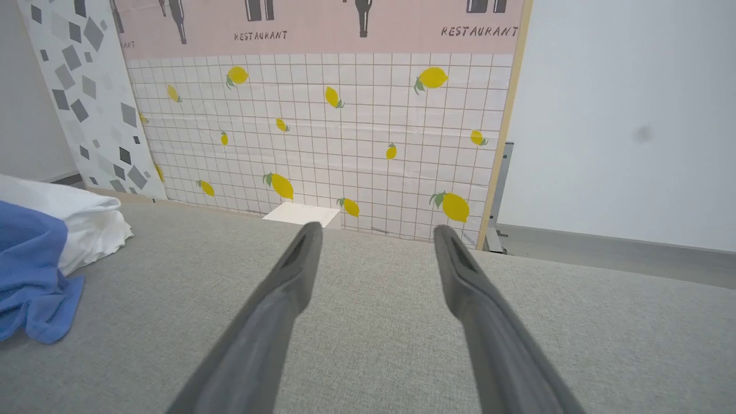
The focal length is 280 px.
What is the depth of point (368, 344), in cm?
22.7
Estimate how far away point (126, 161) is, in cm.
116.3
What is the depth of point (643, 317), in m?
0.260
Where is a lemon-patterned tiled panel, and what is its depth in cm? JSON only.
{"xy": [344, 115], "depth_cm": 83.3}
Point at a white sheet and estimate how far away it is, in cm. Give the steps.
Pixel: (302, 213)
Opposite edges: (272, 210), (338, 219)
Size in pixels = sqrt((338 - 272)^2 + (219 - 210)^2) = 67 px
Actual size ≈ 23.1 cm
Distance from the camera = focal length * actual size / size in pixels = 280 * 23.1 / 67 = 96.5 cm
